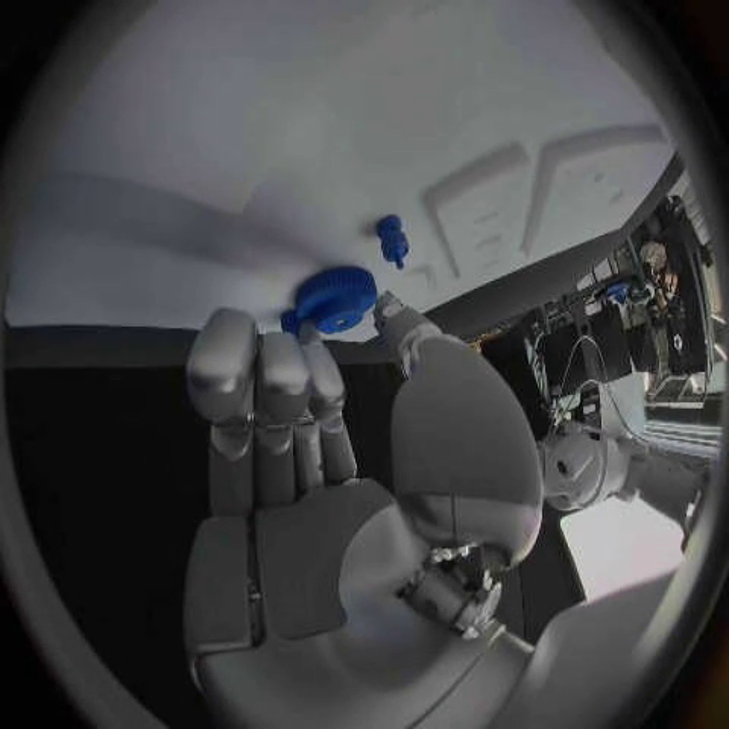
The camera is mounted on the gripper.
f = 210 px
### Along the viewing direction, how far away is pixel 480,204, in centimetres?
8.2 centimetres from the camera.

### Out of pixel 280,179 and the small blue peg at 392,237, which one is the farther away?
The small blue peg at 392,237 is the more distant one.

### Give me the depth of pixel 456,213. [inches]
Close to 3.5 inches.

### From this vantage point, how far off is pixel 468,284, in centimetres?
Estimated at 19.7 centimetres.

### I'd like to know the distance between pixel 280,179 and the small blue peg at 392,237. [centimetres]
That's roughly 5.4 centimetres.

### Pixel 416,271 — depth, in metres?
I'd estimate 0.149 metres.

